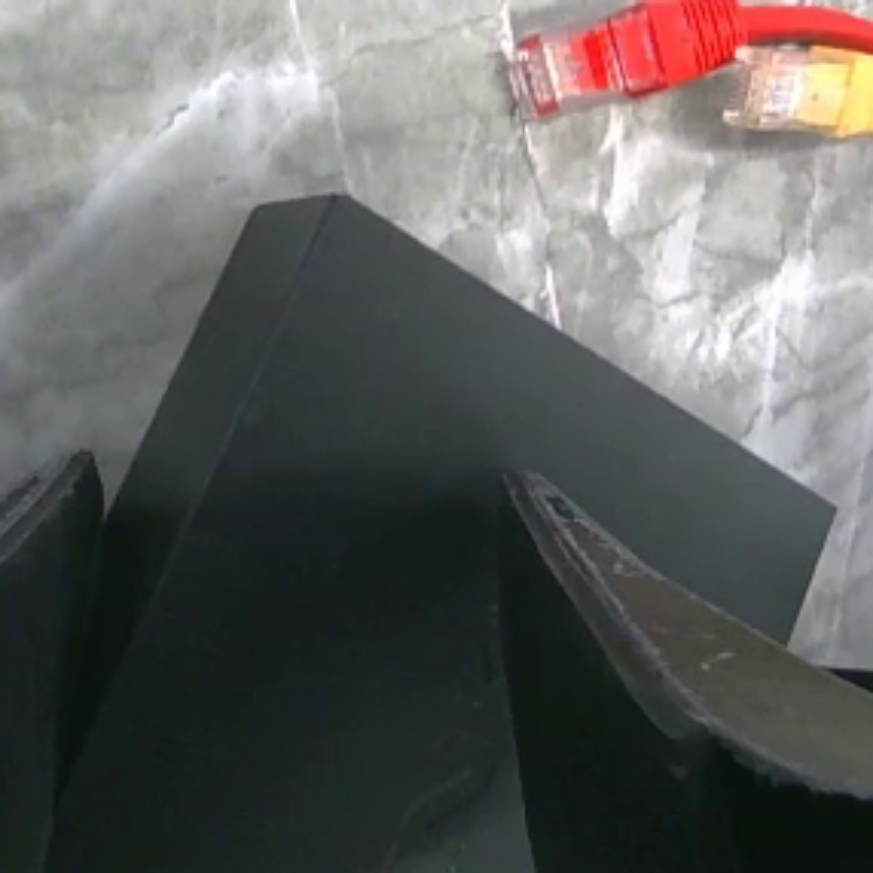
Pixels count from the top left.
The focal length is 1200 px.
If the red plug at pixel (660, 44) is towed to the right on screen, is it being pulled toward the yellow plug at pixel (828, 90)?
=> Yes
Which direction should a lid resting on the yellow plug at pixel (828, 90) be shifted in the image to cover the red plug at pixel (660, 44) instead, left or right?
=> Left
